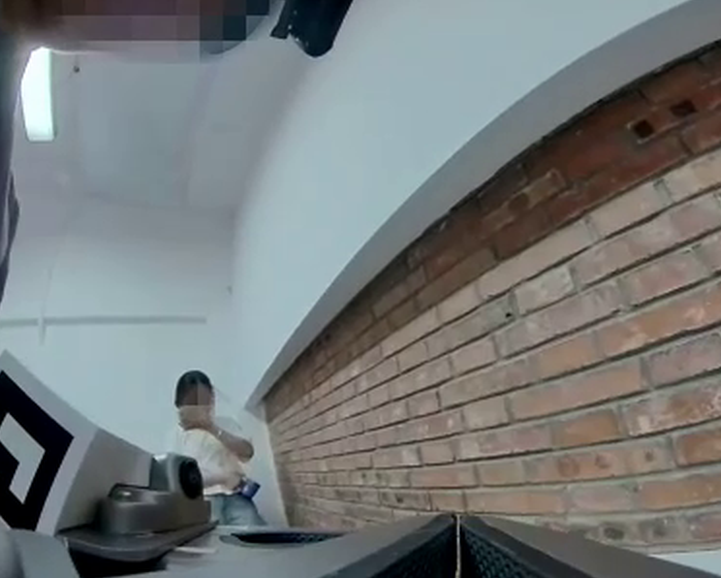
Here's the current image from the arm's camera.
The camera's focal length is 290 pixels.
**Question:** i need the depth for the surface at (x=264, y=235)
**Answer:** About 148.8 cm.

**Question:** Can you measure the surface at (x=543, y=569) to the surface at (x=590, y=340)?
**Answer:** They're about 39.5 cm apart.

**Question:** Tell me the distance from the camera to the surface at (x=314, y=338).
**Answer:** Somewhere near 108.9 cm.

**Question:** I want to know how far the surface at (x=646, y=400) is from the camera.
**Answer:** The surface at (x=646, y=400) sits about 23.6 cm away.

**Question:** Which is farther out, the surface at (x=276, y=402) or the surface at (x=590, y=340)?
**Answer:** Probably the surface at (x=276, y=402).

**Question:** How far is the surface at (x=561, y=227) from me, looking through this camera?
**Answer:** 39.9 cm or so.

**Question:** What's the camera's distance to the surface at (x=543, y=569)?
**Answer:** Roughly 4.3 cm from the viewpoint.

